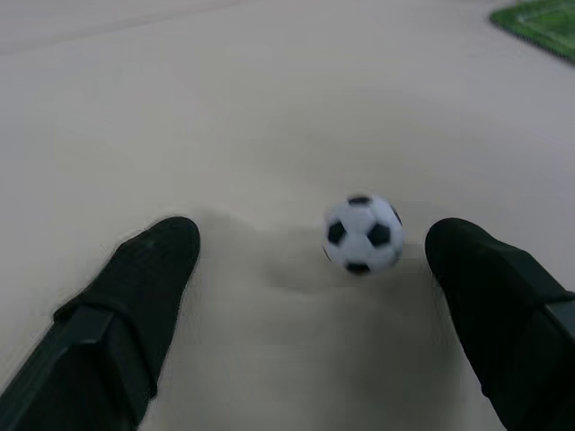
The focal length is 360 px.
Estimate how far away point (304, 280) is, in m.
0.097
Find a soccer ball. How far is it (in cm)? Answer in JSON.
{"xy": [364, 229], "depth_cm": 8.9}
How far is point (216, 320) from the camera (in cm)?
8.9
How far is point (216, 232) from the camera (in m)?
0.106
